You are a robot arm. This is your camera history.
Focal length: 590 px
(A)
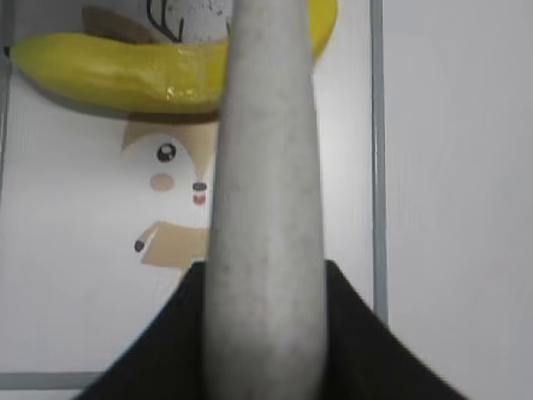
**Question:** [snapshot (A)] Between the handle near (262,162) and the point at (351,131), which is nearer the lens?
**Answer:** the handle near (262,162)

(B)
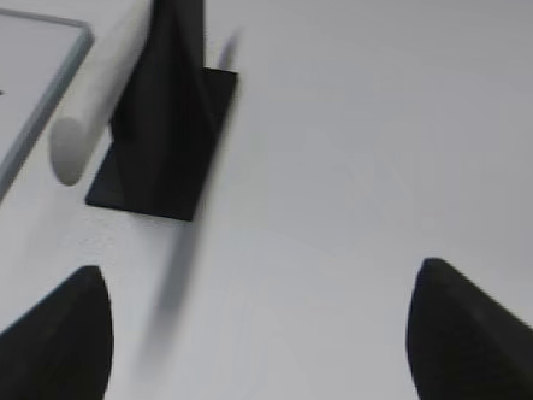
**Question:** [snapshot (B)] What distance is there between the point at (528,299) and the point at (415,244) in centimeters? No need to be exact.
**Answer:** 8 centimetres

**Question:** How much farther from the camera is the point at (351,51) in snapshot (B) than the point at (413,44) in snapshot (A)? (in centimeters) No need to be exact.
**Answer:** 18 centimetres

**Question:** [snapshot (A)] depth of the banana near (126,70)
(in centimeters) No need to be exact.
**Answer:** 31 centimetres

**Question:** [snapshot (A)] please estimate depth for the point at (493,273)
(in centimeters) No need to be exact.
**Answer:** 35 centimetres

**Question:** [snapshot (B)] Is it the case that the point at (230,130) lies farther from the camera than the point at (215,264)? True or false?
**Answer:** true

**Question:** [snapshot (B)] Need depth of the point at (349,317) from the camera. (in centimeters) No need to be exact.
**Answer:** 38 centimetres

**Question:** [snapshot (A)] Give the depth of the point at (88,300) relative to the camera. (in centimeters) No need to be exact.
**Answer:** 32 centimetres

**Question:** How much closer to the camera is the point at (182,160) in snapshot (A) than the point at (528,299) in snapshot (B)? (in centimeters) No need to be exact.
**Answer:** 6 centimetres

